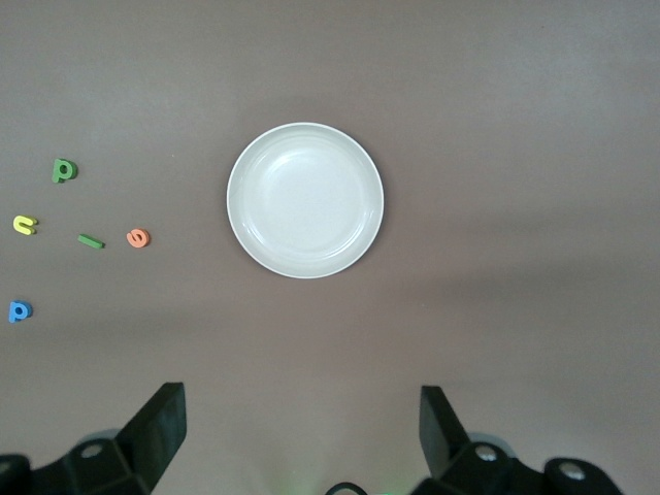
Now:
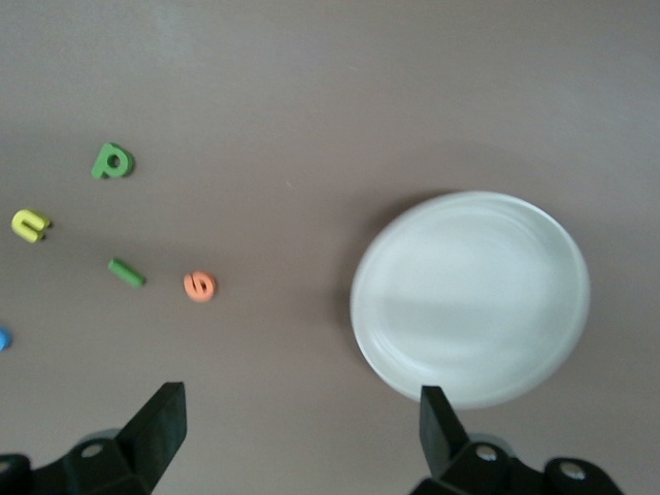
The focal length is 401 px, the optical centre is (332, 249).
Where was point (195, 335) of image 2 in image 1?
[145, 274]
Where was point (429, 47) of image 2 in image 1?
[228, 47]
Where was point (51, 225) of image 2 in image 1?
[37, 222]
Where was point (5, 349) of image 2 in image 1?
[28, 317]
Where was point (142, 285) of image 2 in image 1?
[103, 247]
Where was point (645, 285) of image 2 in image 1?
[426, 160]
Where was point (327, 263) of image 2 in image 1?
[213, 201]
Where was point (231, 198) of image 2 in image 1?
[141, 174]
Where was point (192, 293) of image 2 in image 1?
[134, 244]
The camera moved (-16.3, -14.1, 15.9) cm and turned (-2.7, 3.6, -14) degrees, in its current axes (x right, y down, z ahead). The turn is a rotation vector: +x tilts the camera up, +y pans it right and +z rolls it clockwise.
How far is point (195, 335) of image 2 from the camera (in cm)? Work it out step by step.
In image 1: (145, 274)
Lens distortion: small
With the camera's turn undone = (145, 274) rotated by (2.7, -3.6, 14) degrees = (115, 205)
Disparity in y = 205 − 335 = -130 px
Pixels from centre = 205 − 249 = -44 px
Depth = (focal length × move down − pixels from centre × move ahead) / disparity = (401 × (-14.1) − (-44) × 15.9) / (-130) = (-5654.1 − (-699.6)) / (-130) = -4954.5 / (-130) = 38.1 cm
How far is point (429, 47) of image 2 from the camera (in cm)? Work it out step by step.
In image 1: (228, 47)
Lens distortion: small
With the camera's turn undone = (228, 47) rotated by (2.7, -3.6, 14) degrees = (255, -4)
Disparity in x = 255 − 429 = -174 px
Pixels from centre = 255 − 332 = -77 px
Depth = (focal length × move right − pixels from centre × move ahead) / disparity = (401 × (-16.3) − (-77) × 15.9) / (-174) = (-6536.3 − (-1224.3)) / (-174) = -5312 / (-174) = 30.5 cm
